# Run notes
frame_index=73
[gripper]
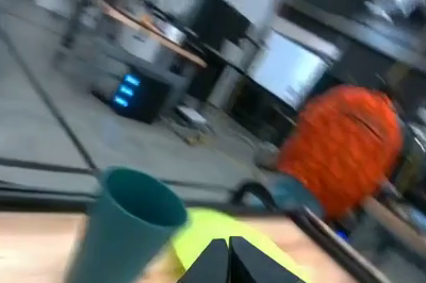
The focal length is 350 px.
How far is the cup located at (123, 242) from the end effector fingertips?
Approximately 15.9 cm.
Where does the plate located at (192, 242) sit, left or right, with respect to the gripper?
Left.
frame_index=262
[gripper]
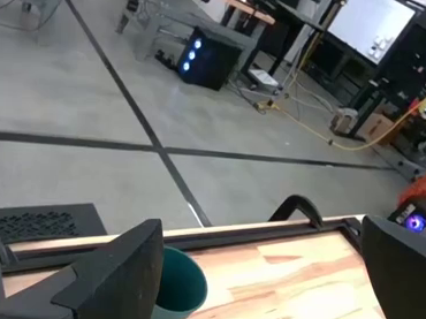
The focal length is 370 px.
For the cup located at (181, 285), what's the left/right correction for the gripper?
6.2 cm left.
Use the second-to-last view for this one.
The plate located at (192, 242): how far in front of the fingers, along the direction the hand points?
Approximately 30.4 cm.
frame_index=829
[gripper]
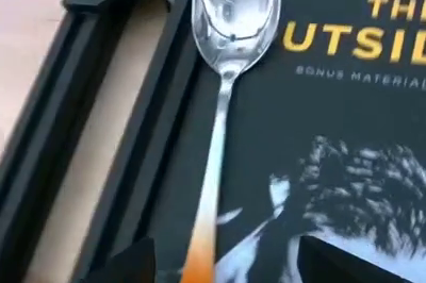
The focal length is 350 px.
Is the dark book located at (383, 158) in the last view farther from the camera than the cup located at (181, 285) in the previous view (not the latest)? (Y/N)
N.
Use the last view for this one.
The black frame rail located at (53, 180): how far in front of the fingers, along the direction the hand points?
Approximately 3.2 cm.
